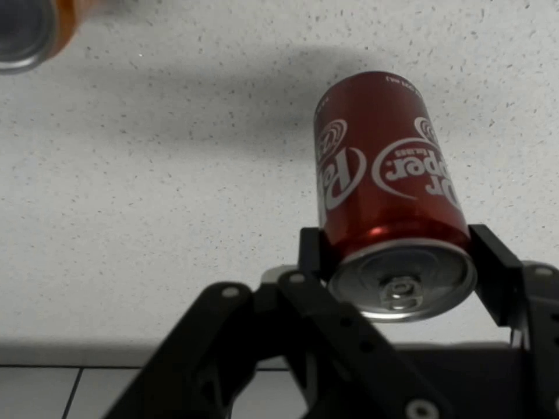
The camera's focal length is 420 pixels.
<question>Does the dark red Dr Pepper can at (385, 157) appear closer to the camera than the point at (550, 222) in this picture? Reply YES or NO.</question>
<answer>YES</answer>
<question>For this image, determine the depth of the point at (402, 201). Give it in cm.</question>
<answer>I'd estimate 14.3 cm.</answer>
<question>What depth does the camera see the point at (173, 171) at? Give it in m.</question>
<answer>Estimated at 0.323 m.</answer>
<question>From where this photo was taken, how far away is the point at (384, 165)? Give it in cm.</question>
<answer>15.5 cm from the camera.</answer>
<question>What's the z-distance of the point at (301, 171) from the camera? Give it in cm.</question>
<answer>I'd estimate 31.7 cm.</answer>
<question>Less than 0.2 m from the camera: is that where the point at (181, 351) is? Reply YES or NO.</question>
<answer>YES</answer>
